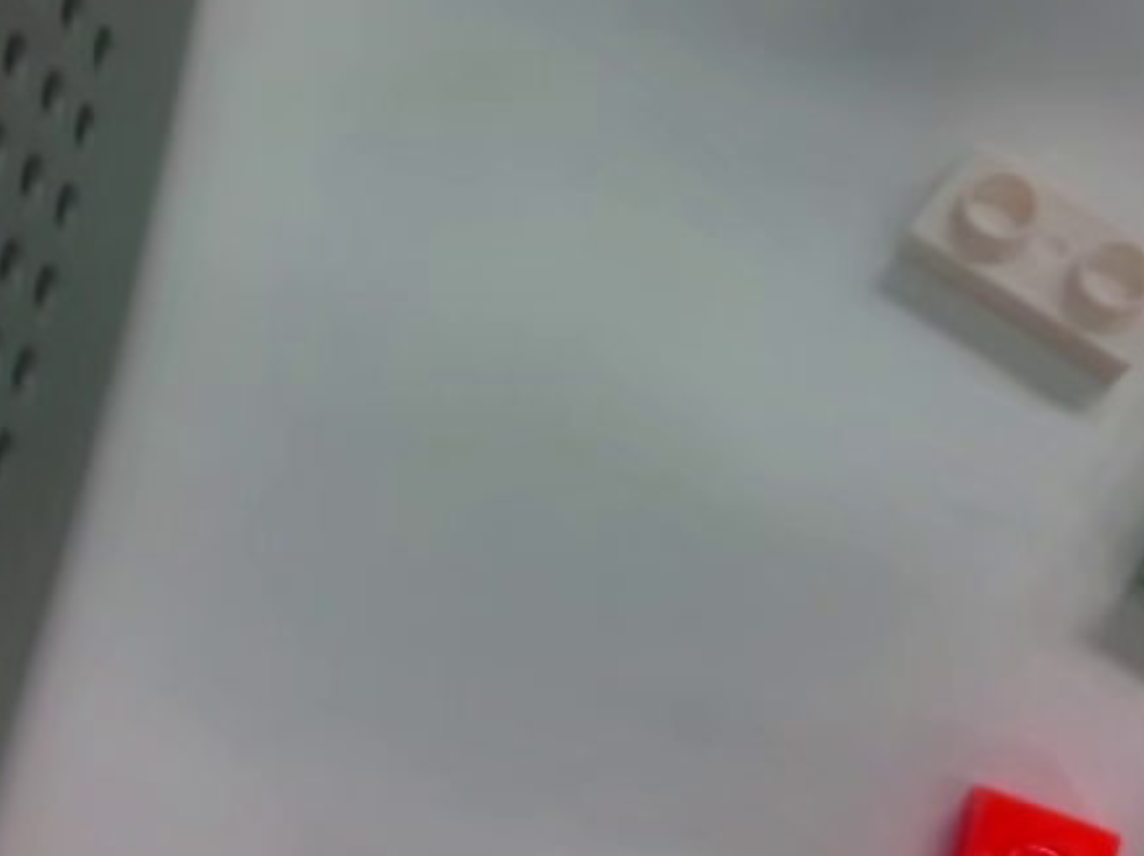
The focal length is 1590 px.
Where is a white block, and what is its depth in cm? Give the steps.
Location: (1032, 252)
Opposite edges: (1011, 315), (1085, 207)
Span in pixels = √((1085 - 1011)² + (315 - 207)²) = 131 px
Actual span ≈ 1.6 cm
Distance from the camera = focal length × actual span / span in pixels = 1590 × 1.6 / 131 = 19.4 cm
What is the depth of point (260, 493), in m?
0.218
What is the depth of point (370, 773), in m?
0.207
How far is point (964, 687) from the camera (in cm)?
19.9
